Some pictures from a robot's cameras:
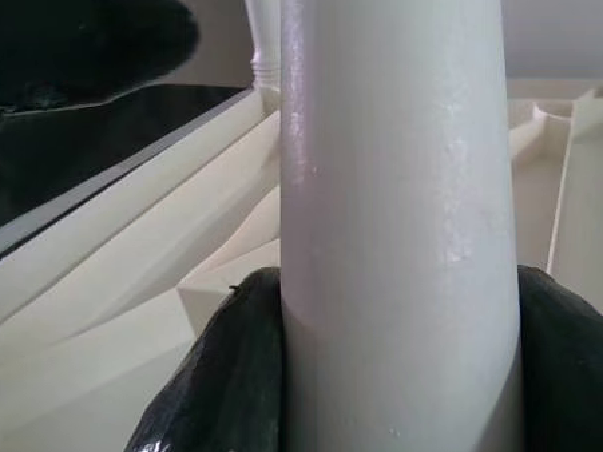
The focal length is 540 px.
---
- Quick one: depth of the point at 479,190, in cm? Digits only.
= 7.0
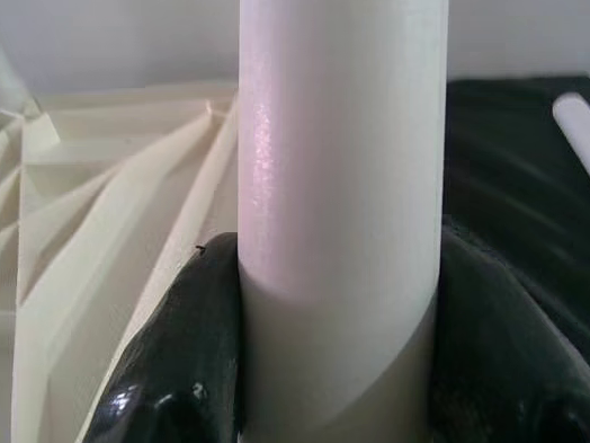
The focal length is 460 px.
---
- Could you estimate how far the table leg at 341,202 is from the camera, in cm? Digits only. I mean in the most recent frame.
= 6.3
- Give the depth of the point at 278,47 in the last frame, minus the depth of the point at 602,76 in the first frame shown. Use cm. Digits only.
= -35.7
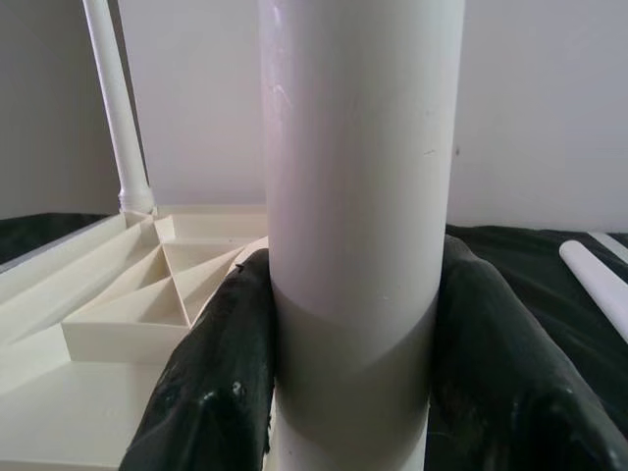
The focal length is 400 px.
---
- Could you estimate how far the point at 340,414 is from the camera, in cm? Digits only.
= 7.3
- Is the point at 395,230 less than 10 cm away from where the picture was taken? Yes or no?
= Yes
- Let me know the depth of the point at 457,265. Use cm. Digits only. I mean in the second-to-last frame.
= 7.2
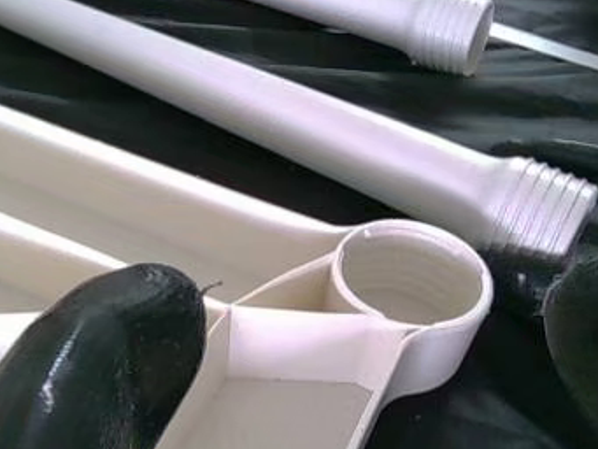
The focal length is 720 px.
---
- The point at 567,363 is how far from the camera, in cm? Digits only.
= 9.3
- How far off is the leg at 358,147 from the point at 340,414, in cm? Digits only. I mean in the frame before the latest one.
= 4.9
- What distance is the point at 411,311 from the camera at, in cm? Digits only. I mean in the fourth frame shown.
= 28.9
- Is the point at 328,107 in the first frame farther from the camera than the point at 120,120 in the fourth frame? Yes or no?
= No
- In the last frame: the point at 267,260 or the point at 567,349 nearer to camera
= point at 567,349
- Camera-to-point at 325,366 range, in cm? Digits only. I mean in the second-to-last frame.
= 7.1
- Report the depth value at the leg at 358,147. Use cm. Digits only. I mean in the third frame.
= 6.1
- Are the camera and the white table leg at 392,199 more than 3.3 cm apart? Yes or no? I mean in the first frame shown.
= Yes
